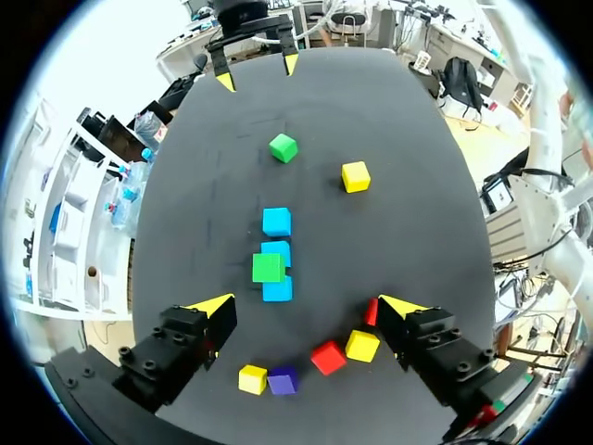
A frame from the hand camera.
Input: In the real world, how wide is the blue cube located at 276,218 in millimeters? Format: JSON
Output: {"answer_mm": 35}
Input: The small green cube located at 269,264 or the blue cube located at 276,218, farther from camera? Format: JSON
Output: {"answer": "blue cube"}
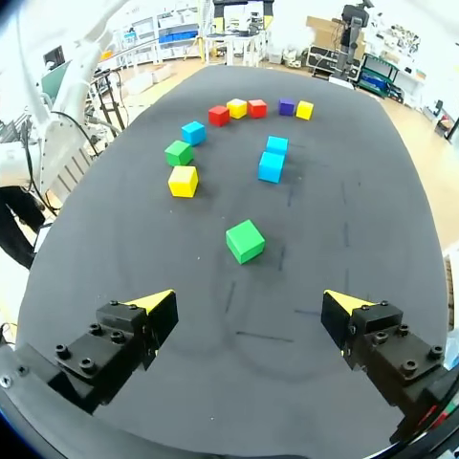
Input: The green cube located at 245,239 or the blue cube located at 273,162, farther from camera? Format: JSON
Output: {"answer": "blue cube"}
